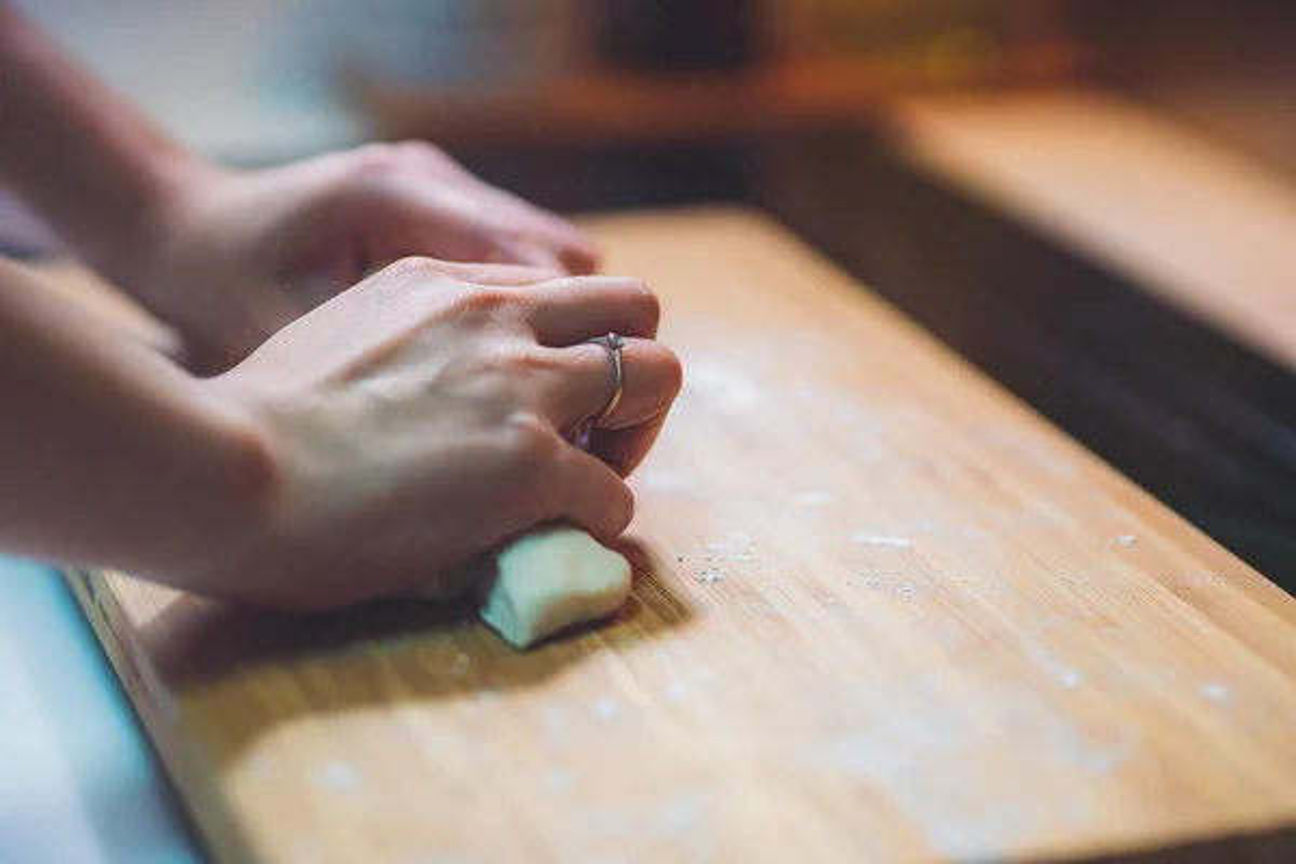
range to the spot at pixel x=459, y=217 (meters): 0.582
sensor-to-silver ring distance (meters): 0.508
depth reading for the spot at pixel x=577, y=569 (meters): 0.485
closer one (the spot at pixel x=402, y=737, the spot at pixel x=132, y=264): spot at pixel x=402, y=737
